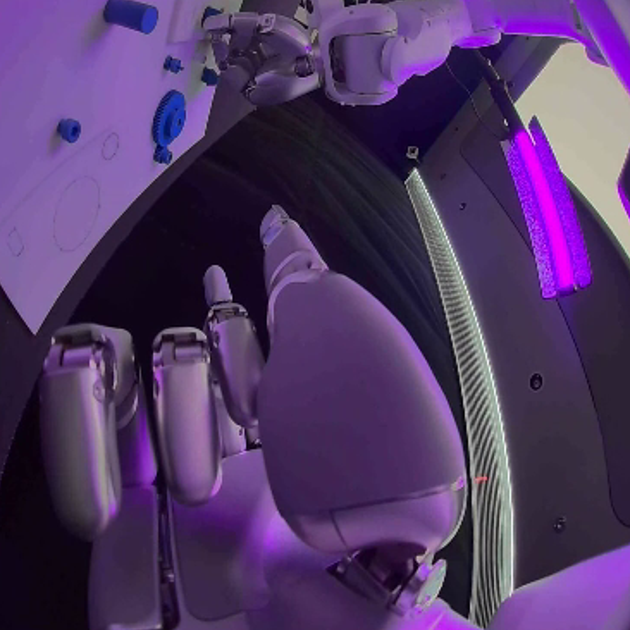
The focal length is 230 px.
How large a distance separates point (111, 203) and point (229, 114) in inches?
15.31

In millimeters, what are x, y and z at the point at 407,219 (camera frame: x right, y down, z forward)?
(938, -758, 2185)

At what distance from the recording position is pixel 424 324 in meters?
1.394

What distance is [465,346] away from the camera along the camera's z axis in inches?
56.86

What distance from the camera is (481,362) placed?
1.311 meters

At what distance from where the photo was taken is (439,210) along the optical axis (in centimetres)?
221.5

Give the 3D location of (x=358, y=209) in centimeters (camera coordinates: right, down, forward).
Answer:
(29.8, -55.5, 146.9)

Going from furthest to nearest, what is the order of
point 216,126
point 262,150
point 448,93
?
point 448,93
point 262,150
point 216,126

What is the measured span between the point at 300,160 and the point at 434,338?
120.9 cm

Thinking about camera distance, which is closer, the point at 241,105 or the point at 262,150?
the point at 241,105

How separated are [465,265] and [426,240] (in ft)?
1.886

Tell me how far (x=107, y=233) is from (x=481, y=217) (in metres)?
2.394

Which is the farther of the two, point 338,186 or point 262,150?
point 338,186

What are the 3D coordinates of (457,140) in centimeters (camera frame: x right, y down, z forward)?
(181.2, -169.9, 231.0)

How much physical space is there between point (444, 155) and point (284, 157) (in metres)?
2.391

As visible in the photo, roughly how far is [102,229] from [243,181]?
71.3cm

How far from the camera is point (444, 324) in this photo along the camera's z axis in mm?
1637

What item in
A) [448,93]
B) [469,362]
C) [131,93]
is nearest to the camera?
[131,93]

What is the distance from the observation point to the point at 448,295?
5.710ft

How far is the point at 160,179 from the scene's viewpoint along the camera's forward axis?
0.288 m

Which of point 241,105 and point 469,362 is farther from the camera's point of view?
point 469,362

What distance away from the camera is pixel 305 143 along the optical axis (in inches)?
56.49

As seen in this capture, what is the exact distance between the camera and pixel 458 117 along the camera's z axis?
94.39 inches
